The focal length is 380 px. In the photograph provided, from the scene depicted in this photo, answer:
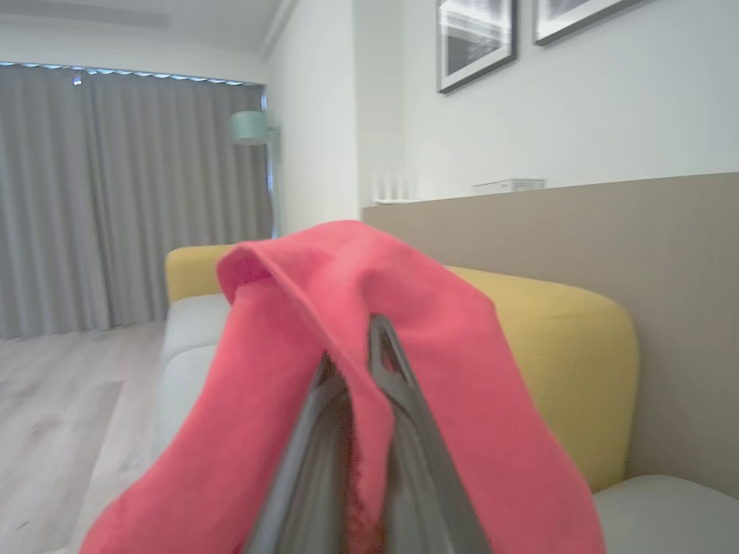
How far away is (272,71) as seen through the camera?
3269 millimetres

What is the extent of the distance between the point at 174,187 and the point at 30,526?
9.374 ft

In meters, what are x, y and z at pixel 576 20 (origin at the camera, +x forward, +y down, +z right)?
(1.102, -0.746, 0.600)

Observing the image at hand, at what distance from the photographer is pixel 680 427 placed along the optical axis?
0.707 metres

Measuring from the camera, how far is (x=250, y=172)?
355.3cm

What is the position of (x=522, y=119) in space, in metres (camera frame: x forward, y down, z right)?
(1.333, -0.548, 0.532)

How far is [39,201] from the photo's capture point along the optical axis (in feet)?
9.266

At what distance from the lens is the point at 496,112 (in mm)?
1432

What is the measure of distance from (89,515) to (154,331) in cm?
215.7

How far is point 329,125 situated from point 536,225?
1.553 metres

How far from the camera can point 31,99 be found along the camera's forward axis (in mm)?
2749

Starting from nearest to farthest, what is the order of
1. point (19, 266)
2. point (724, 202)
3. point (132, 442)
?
point (724, 202)
point (132, 442)
point (19, 266)

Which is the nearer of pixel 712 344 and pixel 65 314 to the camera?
pixel 712 344

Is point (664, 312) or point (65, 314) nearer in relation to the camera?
point (664, 312)

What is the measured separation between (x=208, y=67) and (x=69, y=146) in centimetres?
130.9

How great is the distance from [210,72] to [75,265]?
200.2cm

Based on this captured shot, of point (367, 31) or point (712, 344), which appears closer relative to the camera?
point (712, 344)

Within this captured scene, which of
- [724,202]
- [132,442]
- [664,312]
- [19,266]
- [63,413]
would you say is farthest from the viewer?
[19,266]

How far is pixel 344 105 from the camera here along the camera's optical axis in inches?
77.22

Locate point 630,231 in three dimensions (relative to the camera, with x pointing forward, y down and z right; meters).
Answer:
(0.775, -0.092, 0.536)

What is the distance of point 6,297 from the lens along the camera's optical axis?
9.059 feet

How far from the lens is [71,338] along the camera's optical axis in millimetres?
2772

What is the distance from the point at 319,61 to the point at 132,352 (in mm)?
2206
